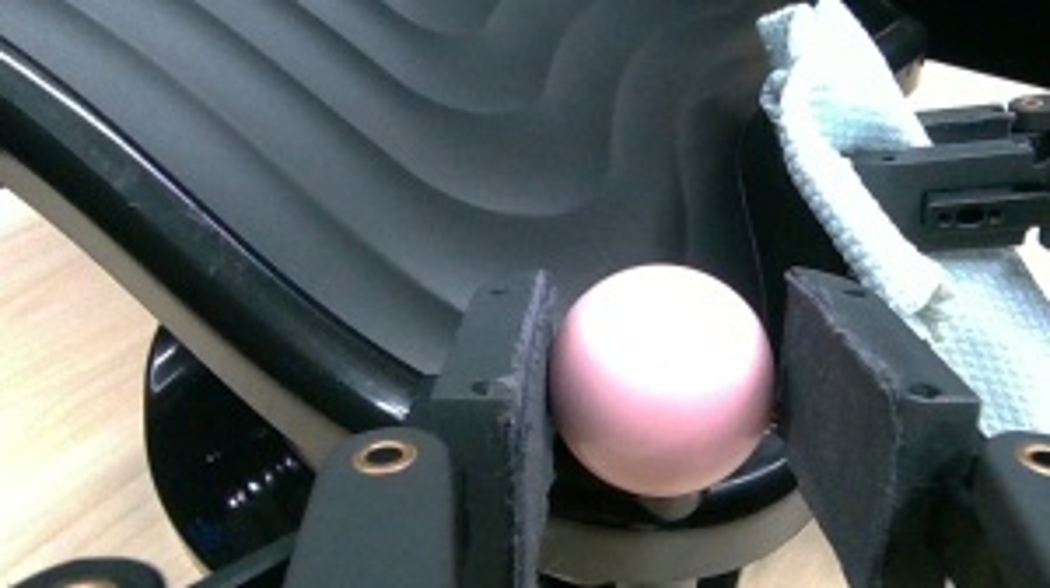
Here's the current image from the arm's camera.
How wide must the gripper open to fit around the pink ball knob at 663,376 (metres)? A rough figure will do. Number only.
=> 0.03
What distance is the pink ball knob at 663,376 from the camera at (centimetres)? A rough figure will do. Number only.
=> 9
